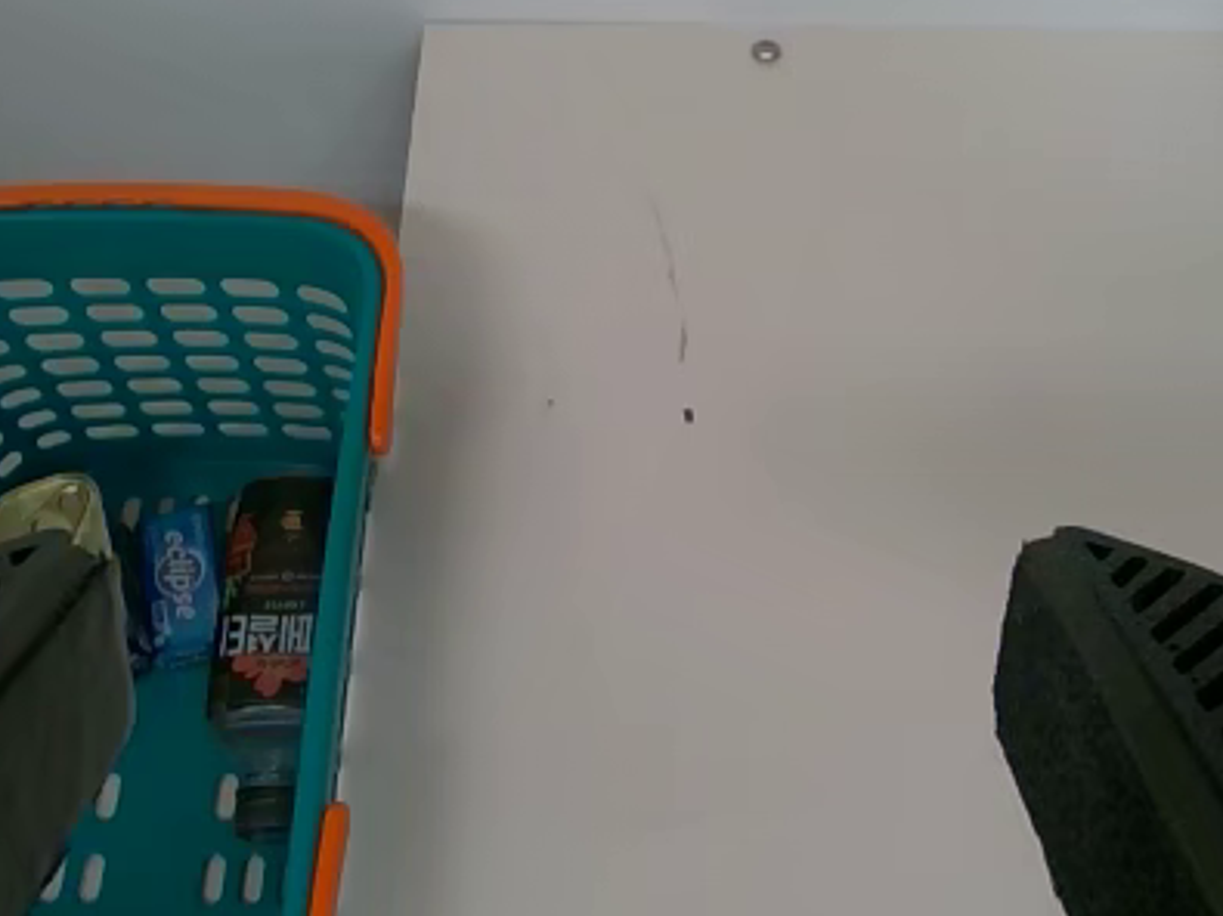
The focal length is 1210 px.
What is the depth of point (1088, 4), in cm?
59.5
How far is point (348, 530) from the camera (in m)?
0.411
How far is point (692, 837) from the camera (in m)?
0.428
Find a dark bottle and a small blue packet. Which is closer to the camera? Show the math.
Dark bottle: pixel (258, 691), depth: about 52.2 cm
Small blue packet: pixel (174, 540), depth: about 60.2 cm
Compare the depths: 52.2 < 60.2
Answer: dark bottle
